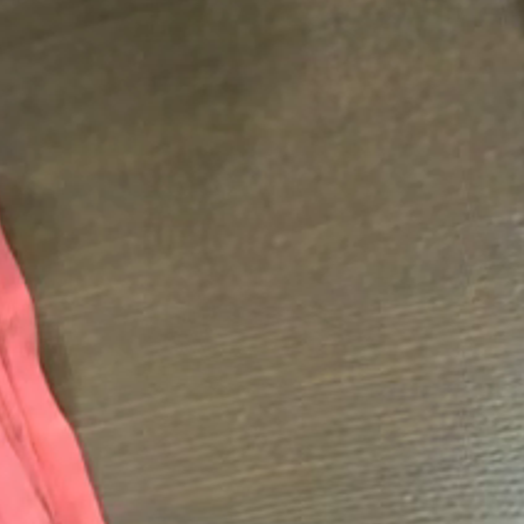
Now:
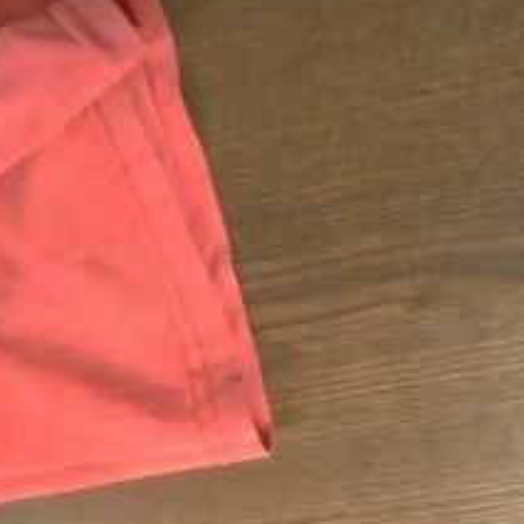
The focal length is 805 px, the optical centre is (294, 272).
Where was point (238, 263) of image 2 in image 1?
out of view
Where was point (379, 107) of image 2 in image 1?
[298, 380]
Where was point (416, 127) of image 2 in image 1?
[346, 406]
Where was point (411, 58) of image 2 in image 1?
[337, 319]
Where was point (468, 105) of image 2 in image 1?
[413, 379]
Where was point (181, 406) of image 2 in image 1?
out of view
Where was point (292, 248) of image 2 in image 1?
out of view
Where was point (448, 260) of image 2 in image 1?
out of view
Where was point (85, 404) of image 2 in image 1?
out of view
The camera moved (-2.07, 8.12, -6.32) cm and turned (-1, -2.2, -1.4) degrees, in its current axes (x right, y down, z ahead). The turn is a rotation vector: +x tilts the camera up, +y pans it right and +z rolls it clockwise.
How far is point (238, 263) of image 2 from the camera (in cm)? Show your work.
Same point in image 1: out of view, so can't triangulate
Depth by eye ≈ 28.9 cm
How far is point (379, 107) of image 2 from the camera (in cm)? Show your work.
Same point in image 1: (298, 380)
Lens distortion: small
With the camera's turn undone = (298, 380) rotated by (1, 2.2, 1.4) degrees = (326, 366)
Parallax in y = 366 - 107 = 259 px
Pixels from centre = 366 - 272 = 94 px
Depth = (focal length × move down - pixels from centre × move ahead) / parallax = (805 × 8.12 - 94 × (-6.32)) / 259 = (6536.6 - (-594.08)) / 259 = 7130.68 / 259 = 27.5 cm
